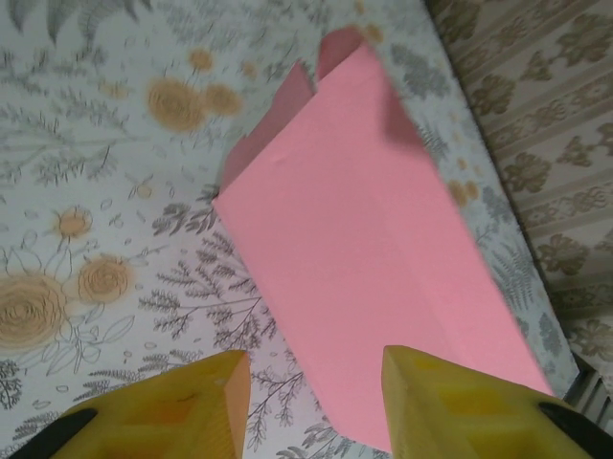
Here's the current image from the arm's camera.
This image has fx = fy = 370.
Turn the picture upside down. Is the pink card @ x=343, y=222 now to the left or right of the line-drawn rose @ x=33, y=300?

left

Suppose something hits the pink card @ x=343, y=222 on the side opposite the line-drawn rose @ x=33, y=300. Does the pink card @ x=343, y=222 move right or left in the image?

left

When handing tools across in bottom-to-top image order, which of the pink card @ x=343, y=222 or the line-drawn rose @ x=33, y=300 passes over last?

the pink card

